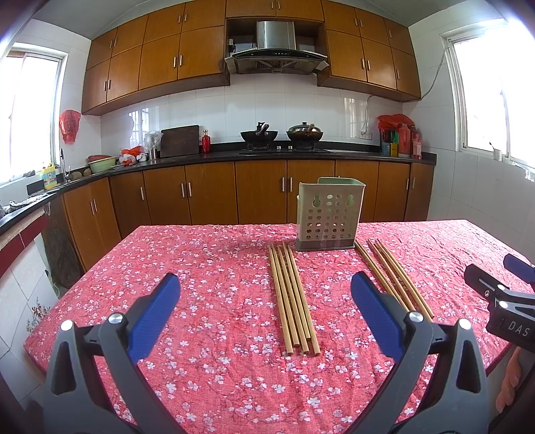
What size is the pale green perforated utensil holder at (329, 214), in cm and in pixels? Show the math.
Actual size ≈ 16.1 cm
Edges: (328, 250), (332, 177)
Size in the image = √((332 − 328)² + (250 − 177)²) = 73 px
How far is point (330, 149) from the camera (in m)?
2.03
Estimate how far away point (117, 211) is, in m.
1.53
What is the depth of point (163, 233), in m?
0.51
